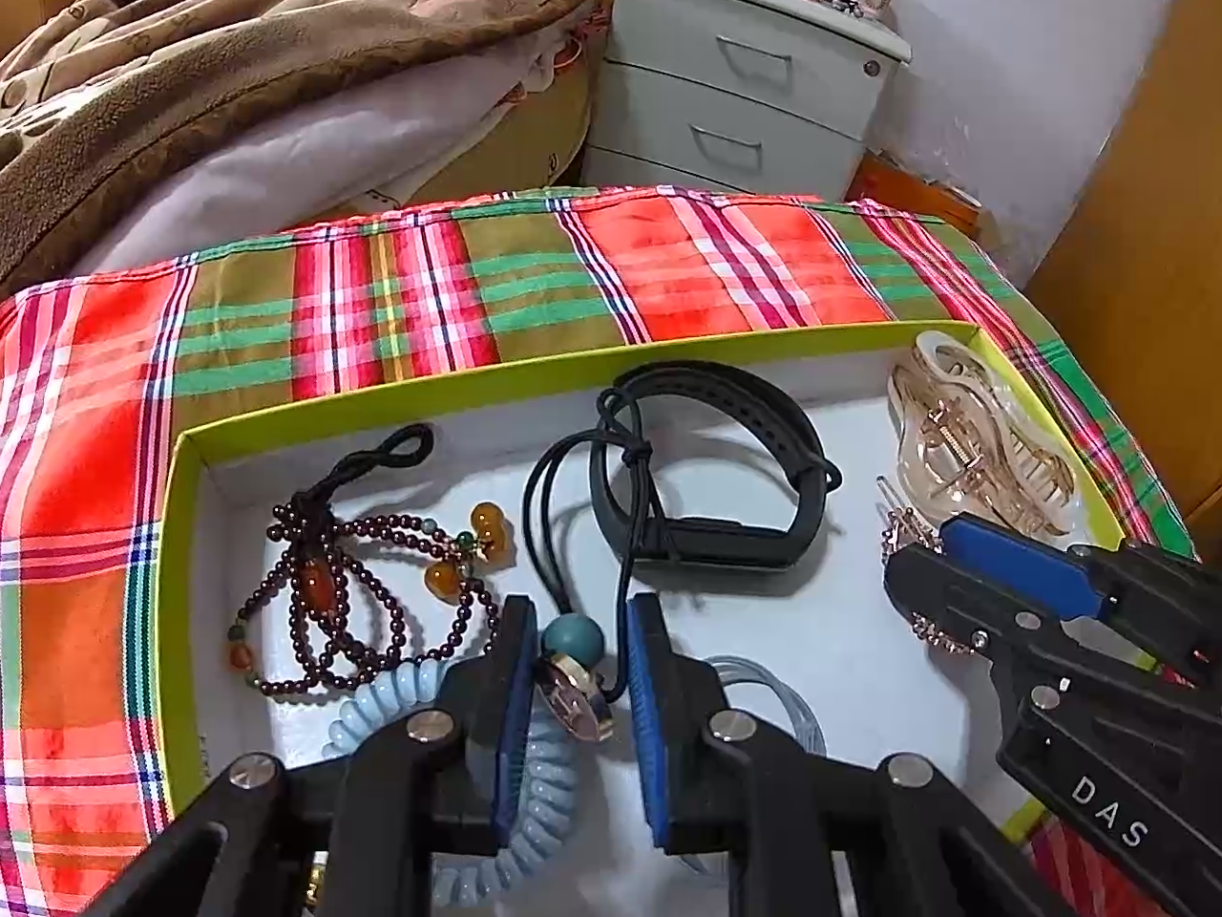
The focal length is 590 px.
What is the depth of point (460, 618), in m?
0.130
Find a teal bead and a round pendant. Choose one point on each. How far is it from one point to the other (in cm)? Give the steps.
Teal bead: pixel (573, 633), depth ~ 12.1 cm
Round pendant: pixel (573, 694), depth ~ 11.3 cm
Difference across the image ~ 1.1 cm
Depth difference = 12.1 - 11.3 = 0.8 cm
Distance = sqrt(difference across the image**2 + depth difference**2) = sqrt(1.1**2 + 0.8**2) = 1.4 cm
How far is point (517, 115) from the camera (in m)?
0.600
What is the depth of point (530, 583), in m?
0.141
